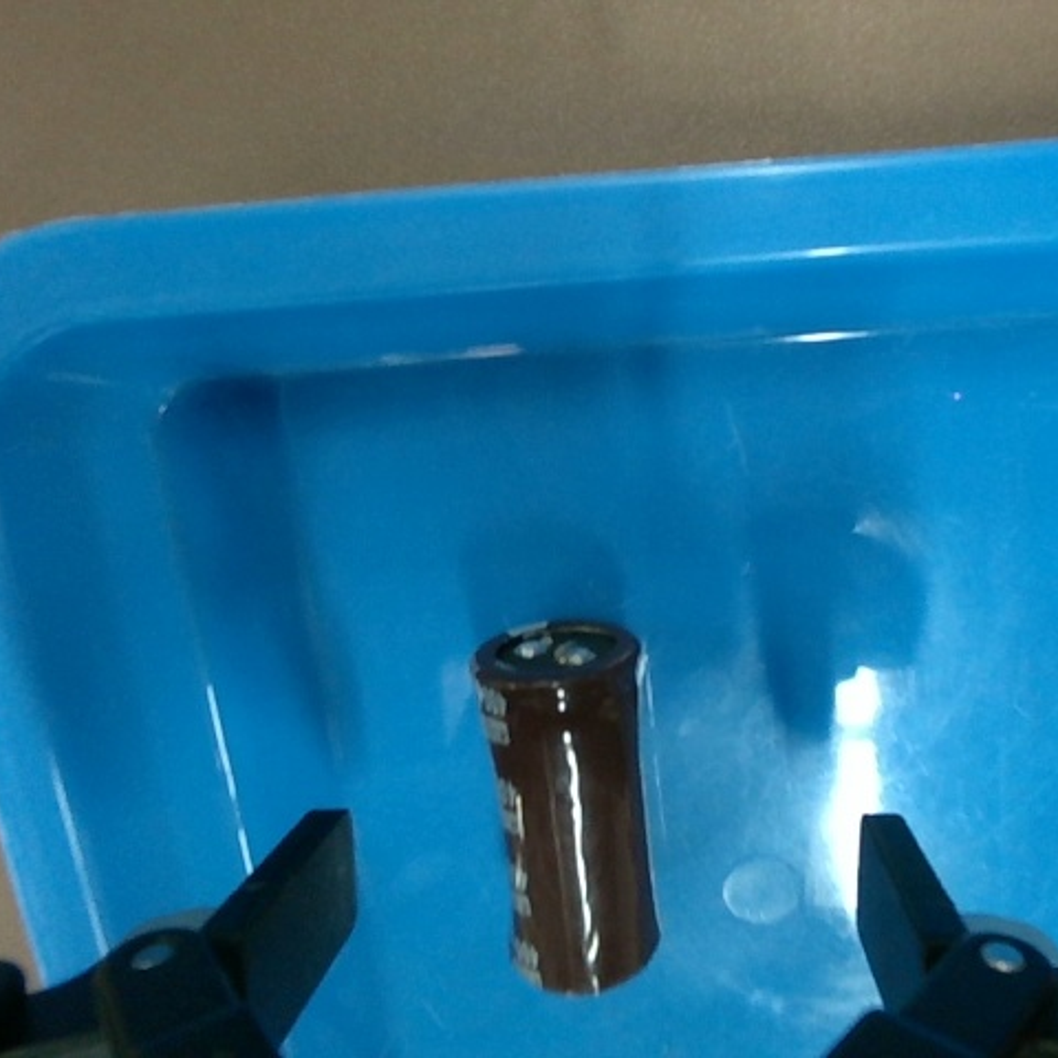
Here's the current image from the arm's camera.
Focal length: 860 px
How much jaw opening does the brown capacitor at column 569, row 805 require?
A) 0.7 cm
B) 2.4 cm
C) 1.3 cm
B) 2.4 cm
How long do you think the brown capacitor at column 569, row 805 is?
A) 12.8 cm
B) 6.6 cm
B) 6.6 cm
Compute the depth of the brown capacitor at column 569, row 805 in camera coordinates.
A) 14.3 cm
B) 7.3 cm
A) 14.3 cm
